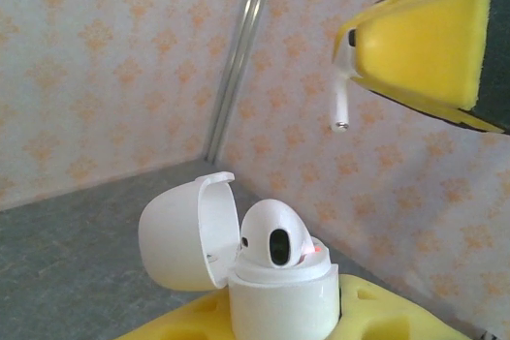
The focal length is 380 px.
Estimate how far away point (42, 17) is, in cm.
53.2
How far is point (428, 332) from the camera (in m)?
0.065
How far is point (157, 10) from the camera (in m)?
0.678
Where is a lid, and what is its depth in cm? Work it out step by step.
Position in the image: (188, 231)
Edge pixels: (184, 184), (194, 289)
Size in pixels = √((194 − 184)² + (289 − 184)²) = 105 px
Real size ≈ 1.9 cm
Distance = focal length × real size ÷ size in pixels = 380 × 1.9 ÷ 105 = 6.9 cm
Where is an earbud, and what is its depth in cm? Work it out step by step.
Position in the image: (276, 238)
Edge pixels: (240, 233), (308, 233)
Size in pixels = 308 − 240 = 68 px
Real size ≈ 1.3 cm
Distance = focal length × real size ÷ size in pixels = 380 × 1.3 ÷ 68 = 7.3 cm
